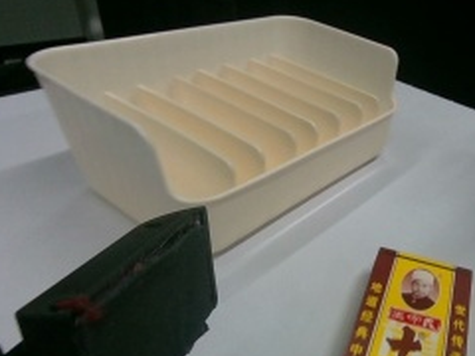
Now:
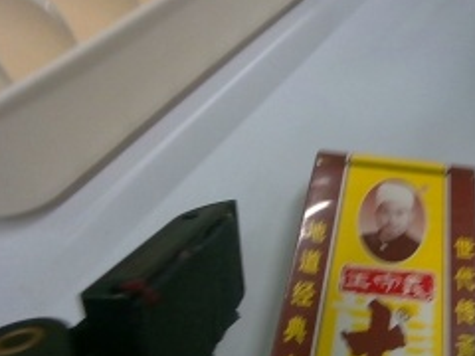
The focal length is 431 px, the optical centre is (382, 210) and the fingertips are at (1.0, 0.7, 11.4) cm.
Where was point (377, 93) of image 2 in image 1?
[416, 223]
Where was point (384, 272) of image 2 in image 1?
[413, 314]
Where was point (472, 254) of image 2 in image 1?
[464, 313]
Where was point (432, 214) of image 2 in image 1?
[443, 289]
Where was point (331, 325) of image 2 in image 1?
[381, 333]
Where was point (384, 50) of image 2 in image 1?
[423, 197]
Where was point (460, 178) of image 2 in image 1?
[462, 274]
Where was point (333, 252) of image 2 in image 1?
[385, 299]
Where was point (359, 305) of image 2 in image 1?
[397, 327]
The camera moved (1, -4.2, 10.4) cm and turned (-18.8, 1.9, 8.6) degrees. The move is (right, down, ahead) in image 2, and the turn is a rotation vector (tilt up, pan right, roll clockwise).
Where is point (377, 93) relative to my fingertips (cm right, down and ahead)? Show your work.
Same point in image 1: (416, 223)
Lens distortion: small
Without the rotation = (416, 223) rotated by (18.8, -1.9, -8.6) degrees = (393, 74)
Parallax in y = 74 - 93 = -19 px
Pixels from centre = 74 - 210 = -136 px
Depth = (focal length * move down - pixels from centre * move ahead) / parallax = (431 * (-4.2) - (-136) * 10.4) / (-19) = (-1810.2 - (-1414.4)) / (-19) = -395.8 / (-19) = 20.8 cm
Right of the camera = (x - centre x) * depth / focal length = (377 - 382) * 20.8 / 431 = -0.2 cm
Down from the camera = (y - centre y) * depth / focal length = (93 - 210) * 20.8 / 431 = -5.6 cm
Offset = (right, down, depth) - fingertips = (-0.2, -5.6, 20.8) - (1.0, 0.7, 11.4) = (-1.2, -6.3, 9.4) cm
Would closing now pinch that exact spot? no
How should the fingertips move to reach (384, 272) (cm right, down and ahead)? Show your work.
Same point in image 1: (413, 314)
Lens distortion: small
Without the rotation = (413, 314) rotated by (18.8, -1.9, -8.6) degrees = (402, 166)
Parallax in y = 166 - 272 = -106 px
Pixels from centre = 166 - 210 = -44 px
Depth = (focal length * move down - pixels from centre * move ahead) / parallax = (431 * (-4.2) - (-44) * 10.4) / (-106) = (-1810.2 - (-457.6)) / (-106) = -1352.6 / (-106) = 12.8 cm
Right of the camera = (x - centre x) * depth / focal length = (384 - 382) * 12.8 / 431 = 0.1 cm
Down from the camera = (y - centre y) * depth / focal length = (272 - 210) * 12.8 / 431 = 1.8 cm
Offset = (right, down, depth) - fingertips = (0.1, 1.8, 12.8) - (1.0, 0.7, 11.4) = (-0.9, 1.1, 1.4) cm
Would closing now pinch that exact spot? maybe
